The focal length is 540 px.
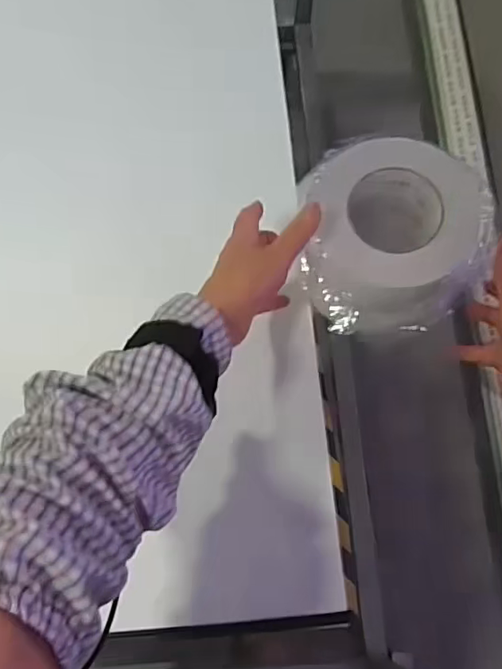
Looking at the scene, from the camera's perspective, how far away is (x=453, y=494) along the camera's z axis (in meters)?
1.192

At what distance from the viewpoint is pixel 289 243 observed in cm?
42.9

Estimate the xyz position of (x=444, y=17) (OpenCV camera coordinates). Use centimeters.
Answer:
(20.6, -32.5, 68.2)

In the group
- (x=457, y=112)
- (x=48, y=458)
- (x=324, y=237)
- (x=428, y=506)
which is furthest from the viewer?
(x=428, y=506)

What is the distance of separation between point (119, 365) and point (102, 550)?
11.0cm

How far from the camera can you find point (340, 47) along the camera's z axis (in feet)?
5.211

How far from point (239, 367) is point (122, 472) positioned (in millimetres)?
256

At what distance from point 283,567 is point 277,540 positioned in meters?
0.025

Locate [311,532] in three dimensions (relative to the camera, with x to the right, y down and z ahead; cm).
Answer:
(5.4, 17.9, 46.1)

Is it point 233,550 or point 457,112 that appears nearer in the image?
point 233,550

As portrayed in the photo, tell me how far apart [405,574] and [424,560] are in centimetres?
6.7

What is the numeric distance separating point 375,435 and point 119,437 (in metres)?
1.059

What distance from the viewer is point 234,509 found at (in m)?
0.477

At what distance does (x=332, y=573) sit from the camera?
1.453 ft

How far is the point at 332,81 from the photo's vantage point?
1.620 meters

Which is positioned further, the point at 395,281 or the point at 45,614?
the point at 395,281

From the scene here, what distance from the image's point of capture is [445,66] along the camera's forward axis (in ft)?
2.164

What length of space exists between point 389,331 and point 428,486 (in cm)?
87.3

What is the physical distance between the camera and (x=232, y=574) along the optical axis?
1.497 feet

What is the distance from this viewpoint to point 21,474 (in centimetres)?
25.2

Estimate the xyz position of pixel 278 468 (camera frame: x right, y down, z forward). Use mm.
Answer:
(25, 128, 489)

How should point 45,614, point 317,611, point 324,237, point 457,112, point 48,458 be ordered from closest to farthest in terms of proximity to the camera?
point 45,614, point 48,458, point 317,611, point 324,237, point 457,112
